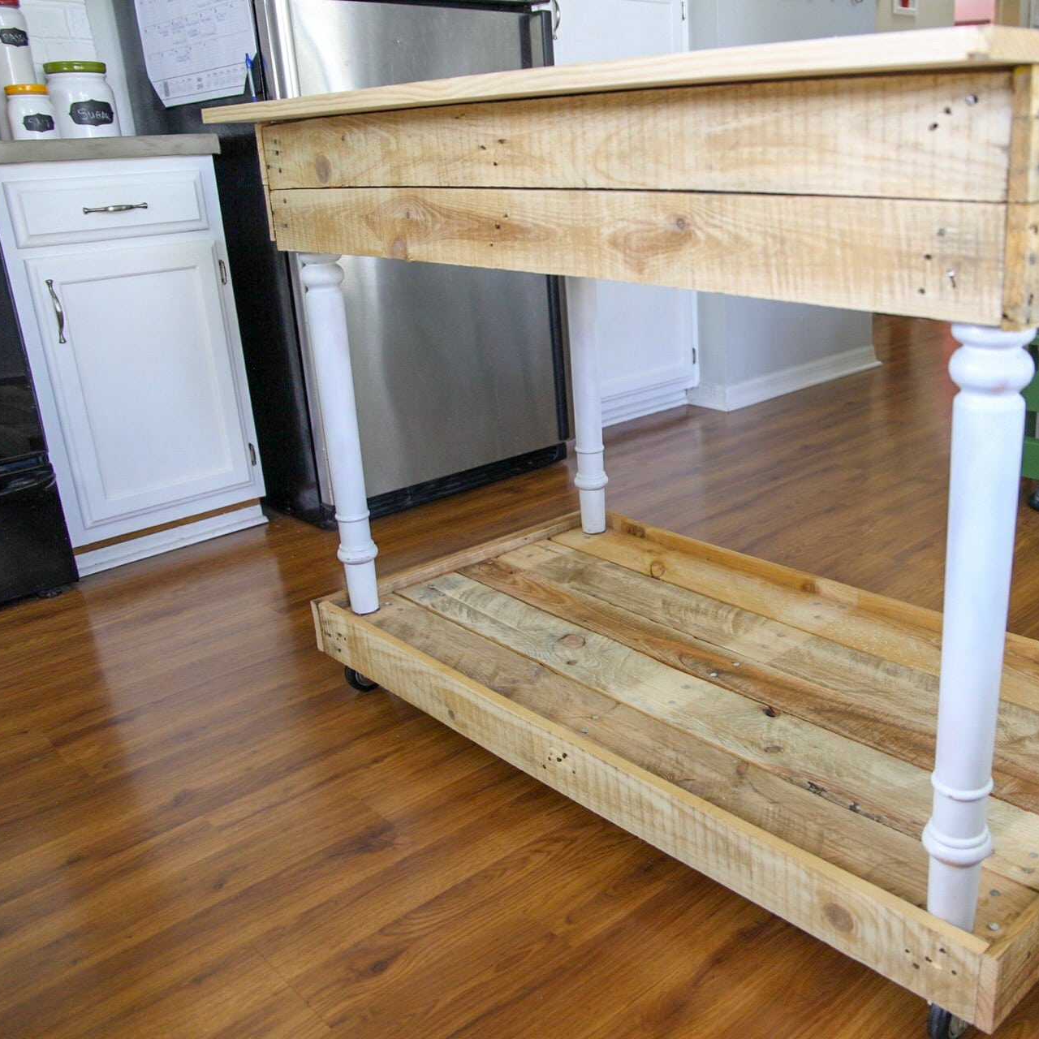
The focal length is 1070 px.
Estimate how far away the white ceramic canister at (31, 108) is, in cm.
236.3
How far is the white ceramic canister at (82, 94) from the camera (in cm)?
243.9
